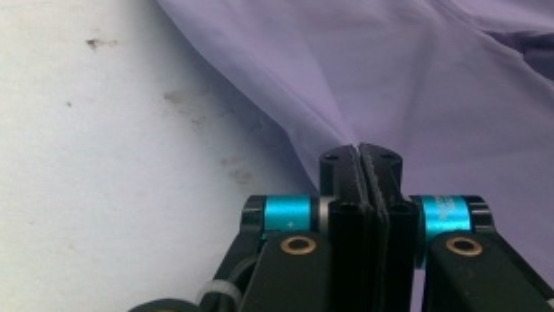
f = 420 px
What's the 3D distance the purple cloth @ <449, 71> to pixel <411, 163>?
87 millimetres
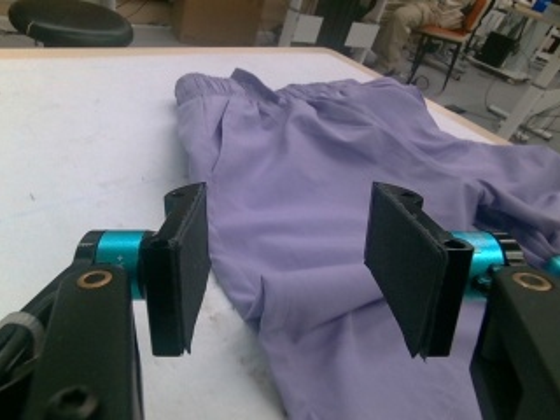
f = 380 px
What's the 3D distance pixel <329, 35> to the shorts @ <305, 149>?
1254 millimetres
